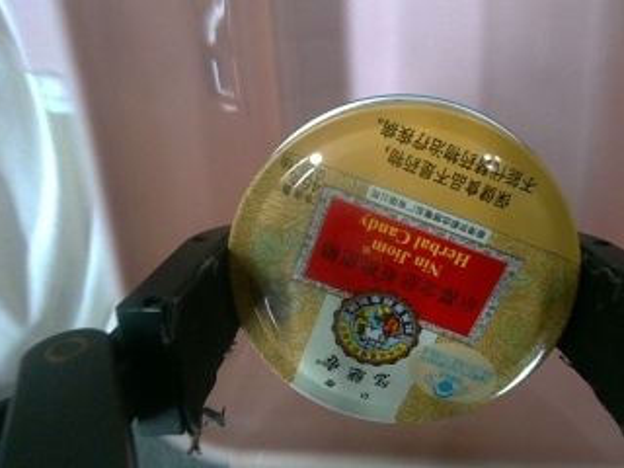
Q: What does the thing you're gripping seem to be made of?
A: It seems to be made of shiny printed metal.
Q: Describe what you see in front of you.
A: My black gripper is holding a round, gold-coloured Nin Jiom Herbal Candy tin, which appears upside down with a red label and Chinese text. Behind it is a blurry pink surface, with something white along the left side.
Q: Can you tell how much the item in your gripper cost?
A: No, I can't tell its price from this photo.
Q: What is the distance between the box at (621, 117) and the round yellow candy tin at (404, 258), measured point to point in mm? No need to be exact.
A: 160 millimetres
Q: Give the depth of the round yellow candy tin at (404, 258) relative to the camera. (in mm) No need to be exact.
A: 80 millimetres
